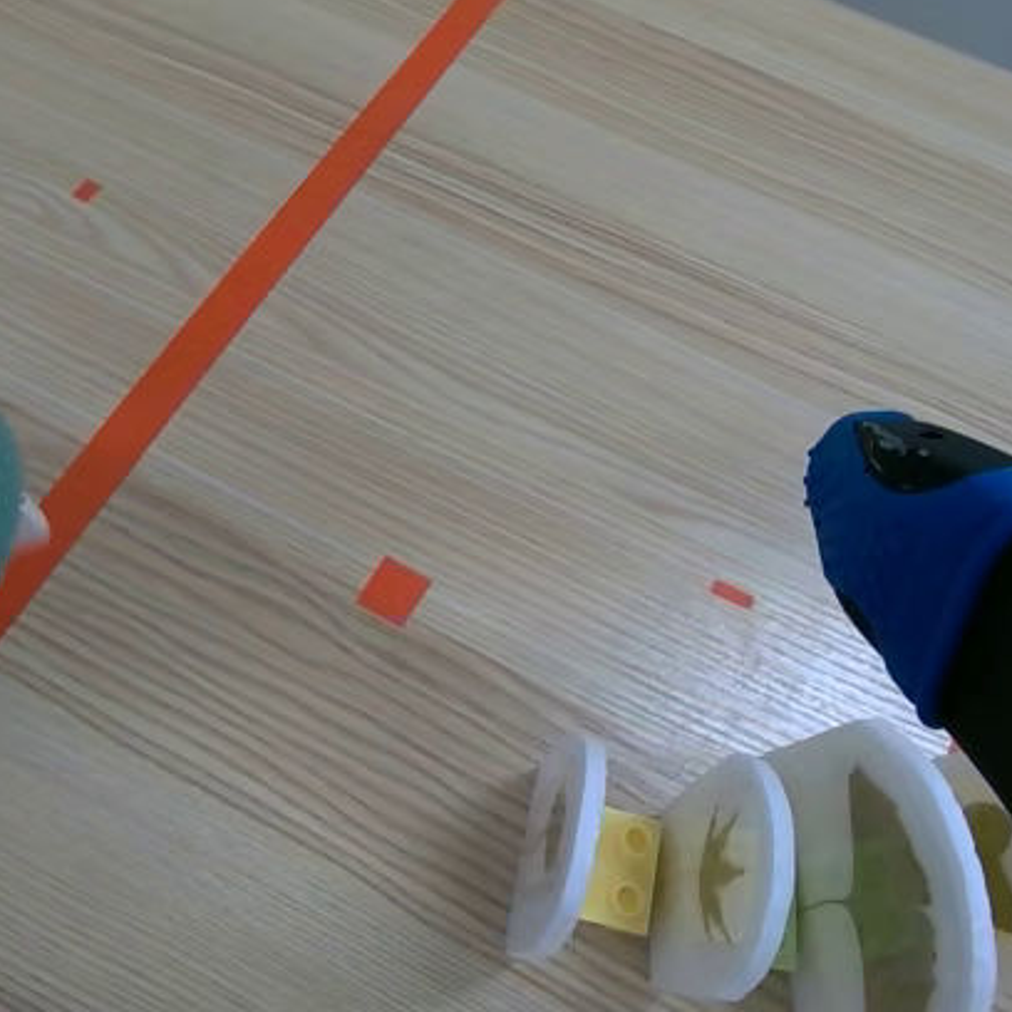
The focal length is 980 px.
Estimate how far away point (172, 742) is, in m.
0.31
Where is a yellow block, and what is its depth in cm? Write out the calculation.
Position in the image: (628, 866)
Edges: (612, 927), (638, 814)
Size in pixels = sqrt((638 - 612)^2 + (927 - 814)^2) = 116 px
True size: about 3.4 cm
Depth = focal length * true size / size in pixels = 980 * 3.4 / 116 = 28.7 cm
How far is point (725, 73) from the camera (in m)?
0.48
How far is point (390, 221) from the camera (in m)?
0.41
